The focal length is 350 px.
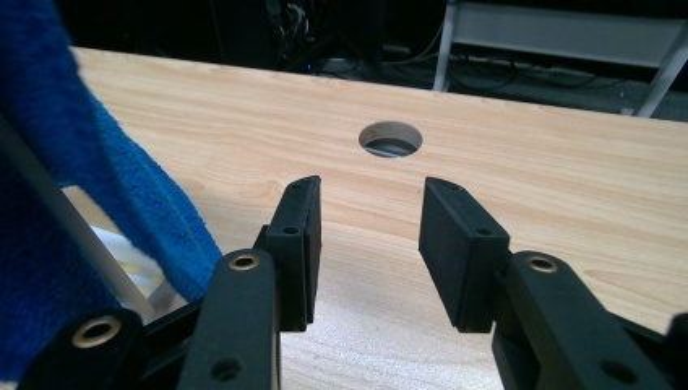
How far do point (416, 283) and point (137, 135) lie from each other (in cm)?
26.0

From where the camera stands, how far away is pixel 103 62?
41.5 centimetres

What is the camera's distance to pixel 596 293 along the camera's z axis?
0.176 metres

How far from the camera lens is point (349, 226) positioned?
216mm

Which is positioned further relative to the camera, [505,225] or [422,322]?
[505,225]

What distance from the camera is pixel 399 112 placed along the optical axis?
0.305 m

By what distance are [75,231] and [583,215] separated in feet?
0.833

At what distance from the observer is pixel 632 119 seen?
28.2 centimetres

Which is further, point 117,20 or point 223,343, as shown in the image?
point 117,20

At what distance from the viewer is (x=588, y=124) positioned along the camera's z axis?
0.280 meters

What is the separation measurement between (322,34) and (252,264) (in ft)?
6.243

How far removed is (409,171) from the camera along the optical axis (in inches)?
9.81

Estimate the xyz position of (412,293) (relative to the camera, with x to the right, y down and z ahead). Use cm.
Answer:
(3.6, 5.1, 18.1)

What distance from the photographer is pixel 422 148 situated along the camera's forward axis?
268mm

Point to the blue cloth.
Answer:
[119, 181]

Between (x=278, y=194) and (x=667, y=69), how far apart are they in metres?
1.470

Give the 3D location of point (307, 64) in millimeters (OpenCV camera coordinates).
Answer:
(-173, -628, 1699)

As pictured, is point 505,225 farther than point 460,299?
Yes
